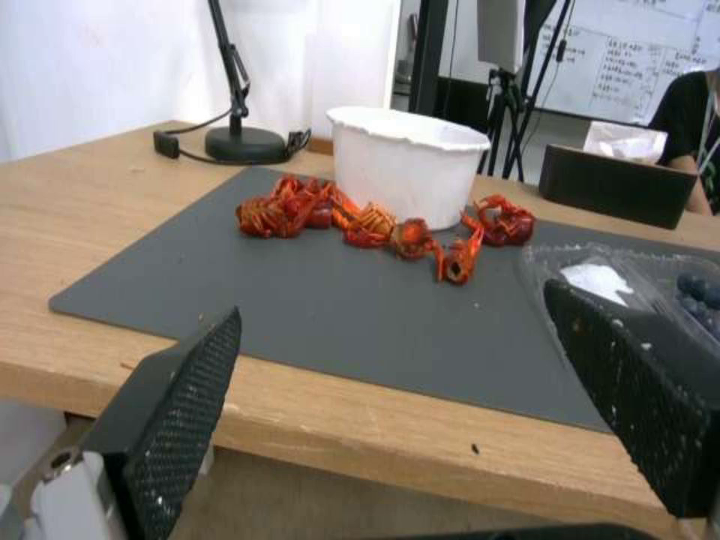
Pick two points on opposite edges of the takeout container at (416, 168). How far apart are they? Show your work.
Actual size: about 18.3 cm
Endpoints: (333, 144), (472, 184)
Size in pixels = sqrt((472 - 333)^2 + (184 - 144)^2) = 145 px
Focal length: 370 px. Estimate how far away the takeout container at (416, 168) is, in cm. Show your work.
Depth = focal length * actual size / size in pixels = 370 * 18.3 / 145 = 46.7 cm
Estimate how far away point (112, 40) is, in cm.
77.5
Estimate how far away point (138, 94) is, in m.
0.806
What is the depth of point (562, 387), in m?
0.267
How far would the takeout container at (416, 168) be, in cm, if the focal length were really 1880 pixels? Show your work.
Depth = focal length * actual size / size in pixels = 1880 * 18.3 / 145 = 237.3 cm
